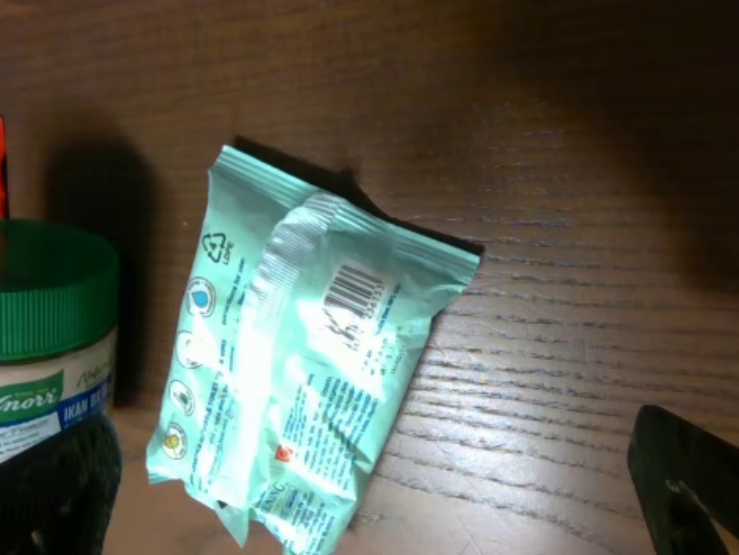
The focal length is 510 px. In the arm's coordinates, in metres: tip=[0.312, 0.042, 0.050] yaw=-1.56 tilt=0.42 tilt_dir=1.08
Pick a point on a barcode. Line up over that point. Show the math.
Barcode: pixel (355, 294)
Spot straight below the gripper: (443, 344)
Offset right in the picture ≈ -0.021 m
Offset up in the picture ≈ 0.018 m
Picture right, in the arm's axes = (cos(yaw), sin(yaw)) = (cos(-1.56), sin(-1.56)) = (0.011, -1.000)
Picture up, in the arm's axes = (-sin(yaw), cos(yaw)) = (1.000, 0.011)
Move = offset right · picture right + offset up · picture up = -0.021 · (0.011, -1.000) + 0.018 · (1.000, 0.011) = (0.018, 0.021) m
Target = tip + move = (0.312, 0.042) + (0.018, 0.021) = (0.330, 0.063) m
Length of the move = √(0.018² + 0.021²) = 0.028 m
Lined up before the move (within 0.02 m)? 0.028 ≥ 0.02, so no
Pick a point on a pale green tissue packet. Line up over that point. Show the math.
Pale green tissue packet: pixel (319, 288)
Spot straight below the gripper: (443, 344)
Offset right in the picture ≈ -0.031 m
Offset up in the picture ≈ 0.019 m
Picture right, in the arm's axes = (cos(yaw), sin(yaw)) = (cos(-1.56), sin(-1.56)) = (0.011, -1.000)
Picture up, in the arm's axes = (-sin(yaw), cos(yaw)) = (1.000, 0.011)
Move = offset right · picture right + offset up · picture up = -0.031 · (0.011, -1.000) + 0.019 · (1.000, 0.011) = (0.019, 0.031) m
Target = tip + move = (0.312, 0.042) + (0.019, 0.031) = (0.331, 0.073) m
Length of the move = √(0.019² + 0.031²) = 0.036 m
Lined up before the move (within 0.02 m)? 0.036 ≥ 0.02, so no
